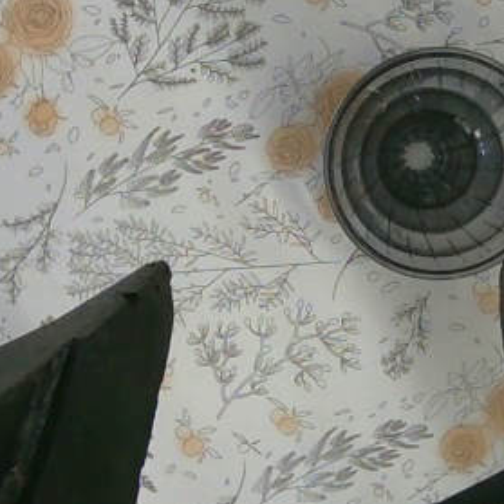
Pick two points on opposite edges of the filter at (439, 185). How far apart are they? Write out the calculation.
Actual size ≈ 10.3 cm
Edge pixels: (439, 49), (439, 277)
Size in the image = 277 - 49 = 228 px
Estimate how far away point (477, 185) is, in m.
0.362
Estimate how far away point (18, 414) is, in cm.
7.9
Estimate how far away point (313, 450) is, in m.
0.417
